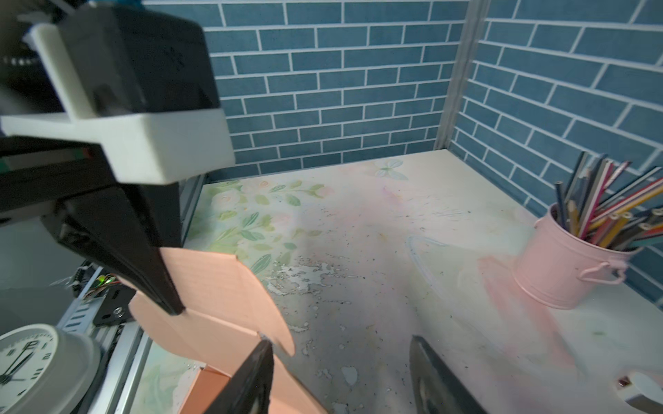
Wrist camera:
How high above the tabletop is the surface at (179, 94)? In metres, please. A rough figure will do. 0.30
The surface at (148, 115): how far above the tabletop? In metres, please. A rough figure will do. 0.30
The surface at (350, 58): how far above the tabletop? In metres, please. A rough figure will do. 0.23
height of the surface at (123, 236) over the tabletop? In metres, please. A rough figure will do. 0.24
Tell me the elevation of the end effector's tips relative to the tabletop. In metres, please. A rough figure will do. 0.22
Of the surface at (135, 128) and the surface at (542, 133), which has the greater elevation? surface at (135, 128)
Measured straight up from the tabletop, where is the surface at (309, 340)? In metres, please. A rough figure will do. 0.00
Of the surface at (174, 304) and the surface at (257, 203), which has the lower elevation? surface at (257, 203)
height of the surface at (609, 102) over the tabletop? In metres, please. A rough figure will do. 0.21
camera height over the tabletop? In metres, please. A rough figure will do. 0.32
